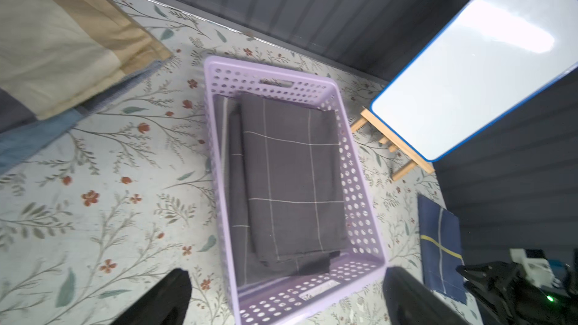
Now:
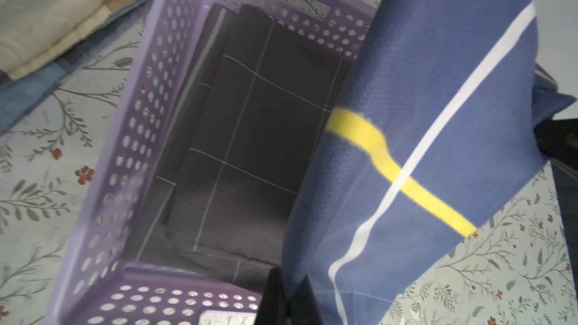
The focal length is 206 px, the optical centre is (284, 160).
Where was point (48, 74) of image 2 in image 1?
[68, 117]
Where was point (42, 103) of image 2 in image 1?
[58, 139]
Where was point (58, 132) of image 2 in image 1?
[70, 162]
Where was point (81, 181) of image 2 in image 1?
[87, 203]
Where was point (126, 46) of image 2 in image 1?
[133, 98]
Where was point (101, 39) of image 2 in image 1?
[113, 93]
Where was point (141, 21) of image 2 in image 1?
[146, 81]
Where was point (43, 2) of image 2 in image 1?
[77, 66]
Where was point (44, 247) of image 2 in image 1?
[47, 262]
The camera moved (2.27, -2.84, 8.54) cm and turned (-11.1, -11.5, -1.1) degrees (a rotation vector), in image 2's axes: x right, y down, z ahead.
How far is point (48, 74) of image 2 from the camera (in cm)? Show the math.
Same point in image 1: (68, 117)
Lens distortion: small
Without the rotation = (68, 117) rotated by (11.1, 11.5, 1.1) degrees = (133, 81)
Shift in x = 133 - 48 = 85 px
Pixels from centre = 133 - 284 = -151 px
Depth = (focal length · move right - pixels from centre · move ahead) / shift = (206 · 2.27 - (-151) · 8.54) / 85 = (467.62 - (-1289.54)) / 85 = 1757.16 / 85 = 20.7 cm
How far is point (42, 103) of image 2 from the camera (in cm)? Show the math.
Same point in image 1: (58, 139)
Lens distortion: small
Without the rotation = (58, 139) rotated by (11.1, 11.5, 1.1) degrees = (128, 101)
Shift in x = 128 - 42 = 86 px
Pixels from centre = 128 - 284 = -156 px
Depth = (focal length · move right - pixels from centre · move ahead) / shift = (206 · 2.27 - (-156) · 8.54) / 86 = (467.62 - (-1332.24)) / 86 = 1799.86 / 86 = 20.9 cm
